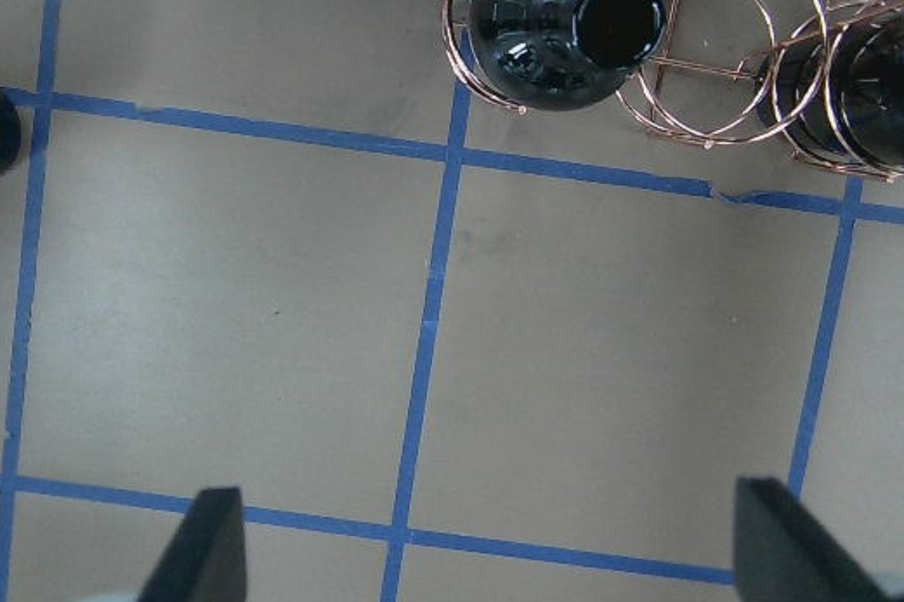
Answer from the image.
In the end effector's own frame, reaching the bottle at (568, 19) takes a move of 3 centimetres right, 10 centimetres up and 8 centimetres forward.
